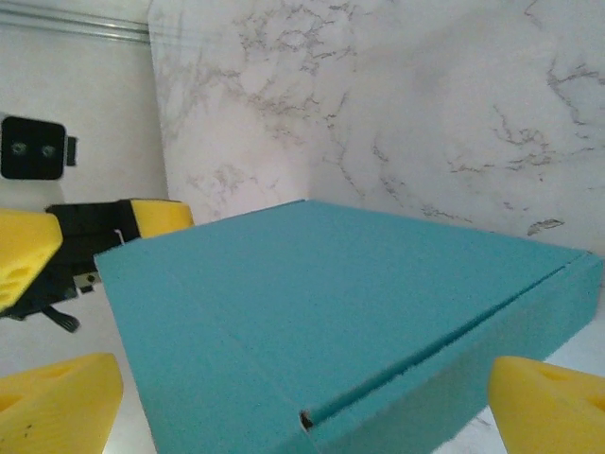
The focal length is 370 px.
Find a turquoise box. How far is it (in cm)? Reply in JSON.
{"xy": [299, 326], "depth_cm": 10.7}
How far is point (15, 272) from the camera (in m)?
0.181
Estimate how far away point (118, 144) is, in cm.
74.1
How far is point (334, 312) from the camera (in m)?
0.112
